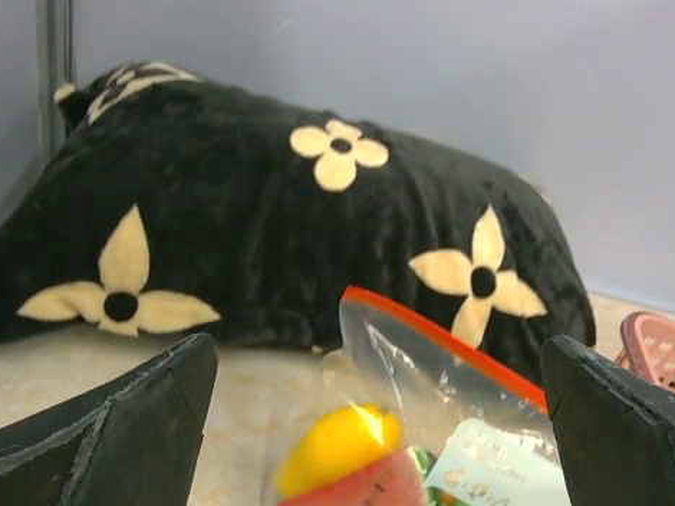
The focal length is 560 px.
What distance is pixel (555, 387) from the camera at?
13.4 centimeters.
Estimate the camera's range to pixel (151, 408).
11.0 centimeters.
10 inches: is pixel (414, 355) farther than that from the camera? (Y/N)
Y.
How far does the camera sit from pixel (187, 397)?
13.0 centimeters.
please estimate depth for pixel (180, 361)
12.7 centimeters.
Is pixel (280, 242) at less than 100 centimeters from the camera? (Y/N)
Y.
